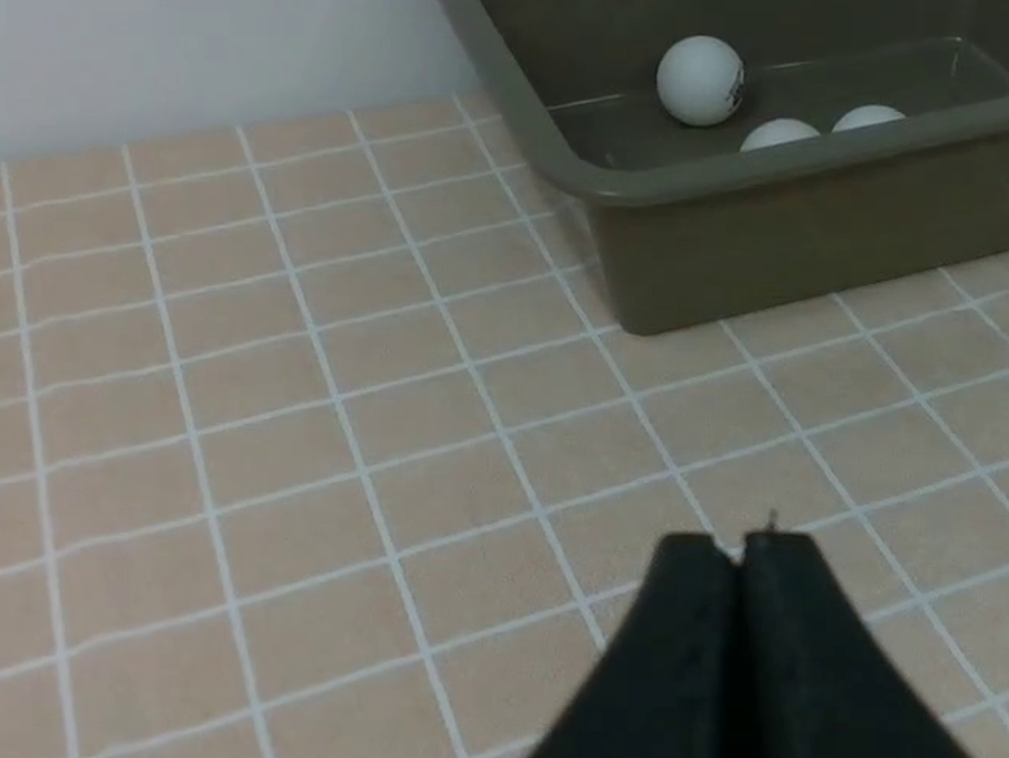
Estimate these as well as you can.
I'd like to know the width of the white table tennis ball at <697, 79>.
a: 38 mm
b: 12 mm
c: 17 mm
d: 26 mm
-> a
